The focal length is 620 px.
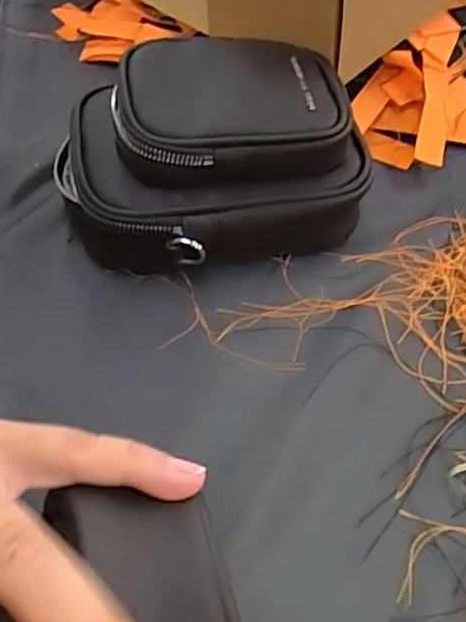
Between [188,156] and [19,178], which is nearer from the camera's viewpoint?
[188,156]

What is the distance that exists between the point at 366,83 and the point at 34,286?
0.274 metres

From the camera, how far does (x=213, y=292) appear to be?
0.371 meters

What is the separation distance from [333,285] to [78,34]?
31.3 cm

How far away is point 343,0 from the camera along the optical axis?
14.39 inches

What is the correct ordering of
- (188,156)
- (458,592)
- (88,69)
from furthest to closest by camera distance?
1. (88,69)
2. (188,156)
3. (458,592)

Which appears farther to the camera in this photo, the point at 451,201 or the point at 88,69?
the point at 88,69

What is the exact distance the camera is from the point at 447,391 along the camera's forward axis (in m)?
0.338

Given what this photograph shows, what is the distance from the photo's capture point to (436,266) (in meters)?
0.386

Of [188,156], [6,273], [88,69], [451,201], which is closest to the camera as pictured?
[188,156]

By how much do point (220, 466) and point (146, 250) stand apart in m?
0.128

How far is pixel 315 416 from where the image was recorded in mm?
328

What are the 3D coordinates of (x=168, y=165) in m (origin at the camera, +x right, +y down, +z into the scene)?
(-0.036, -0.080, 0.335)

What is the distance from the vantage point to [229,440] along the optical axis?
31.8 cm

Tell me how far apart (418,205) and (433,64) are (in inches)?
4.72

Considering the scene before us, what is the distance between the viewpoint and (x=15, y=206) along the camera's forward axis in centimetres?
39.2

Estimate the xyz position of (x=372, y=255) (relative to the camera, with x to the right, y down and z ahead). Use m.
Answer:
(0.084, -0.034, 0.383)

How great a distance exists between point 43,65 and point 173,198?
234 mm

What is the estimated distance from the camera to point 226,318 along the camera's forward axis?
1.179 feet

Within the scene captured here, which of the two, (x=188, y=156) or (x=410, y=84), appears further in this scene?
(x=410, y=84)

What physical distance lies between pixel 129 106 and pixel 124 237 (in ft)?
0.237

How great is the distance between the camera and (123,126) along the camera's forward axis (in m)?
0.337

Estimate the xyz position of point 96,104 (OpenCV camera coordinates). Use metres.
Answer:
(-0.086, -0.129, 0.379)
